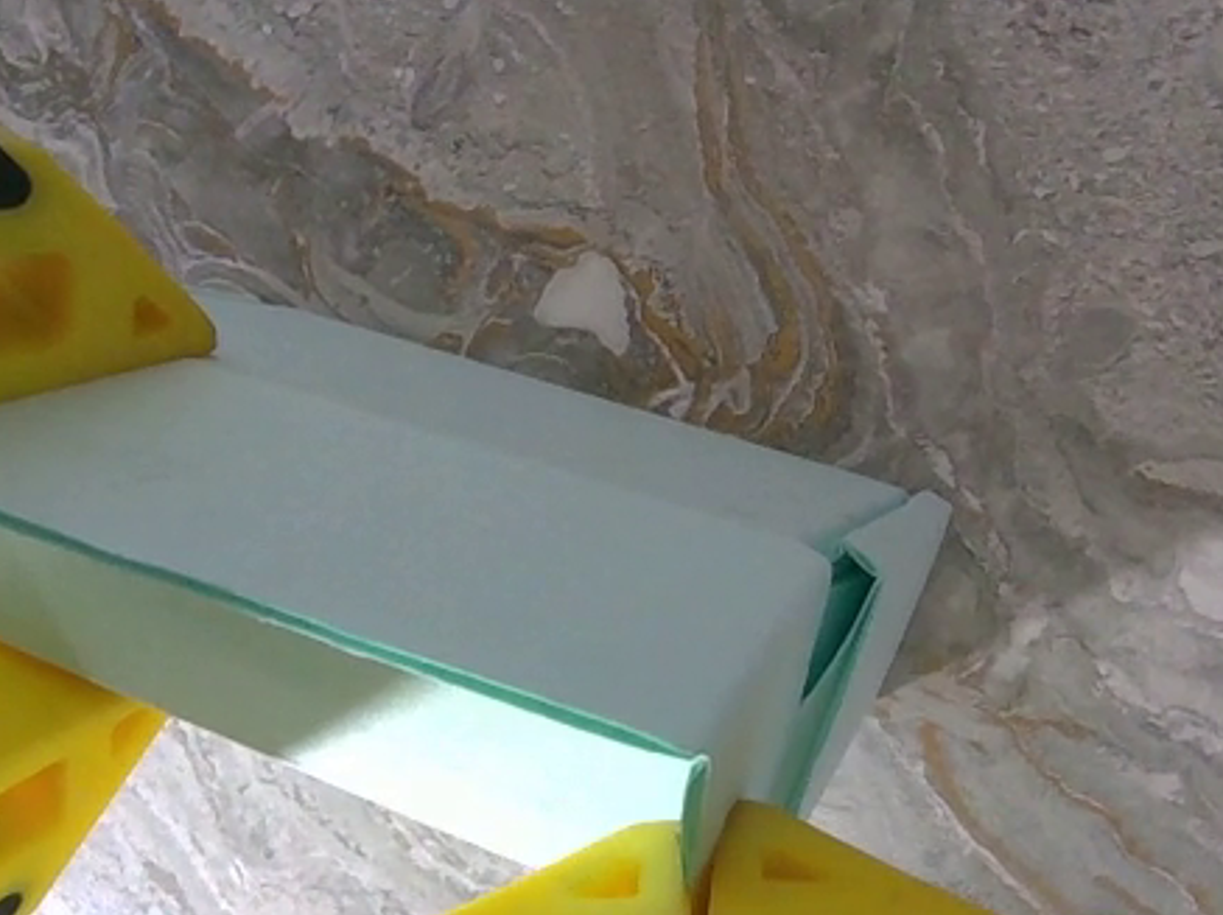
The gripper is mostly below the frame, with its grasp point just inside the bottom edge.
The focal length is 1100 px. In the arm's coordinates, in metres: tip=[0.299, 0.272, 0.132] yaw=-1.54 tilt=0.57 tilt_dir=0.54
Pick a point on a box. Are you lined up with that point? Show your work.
Box: pixel (404, 549)
Spot straight below the gripper: (881, 678)
Error right in the picture ≈ -0.024 m
Error up in the picture ≈ 0.029 m
Picture right, in the arm's axes = (cos(yaw), sin(yaw)) = (cos(-1.54), sin(-1.54)) = (0.031, -1.000)
Picture up, in the arm's axes = (-sin(yaw), cos(yaw)) = (1.000, 0.031)
Move = error right × picture right + error up × picture up = -0.024 × (0.031, -1.000) + 0.029 × (1.000, 0.031) = (0.028, 0.025) m
New position = tip + move = (0.299, 0.272) + (0.028, 0.025) = (0.327, 0.297) m
Length of the move = √(0.028² + 0.025²) = 0.038 m
Lined up (within 0.02 m)? 0.038 ≥ 0.02, so no
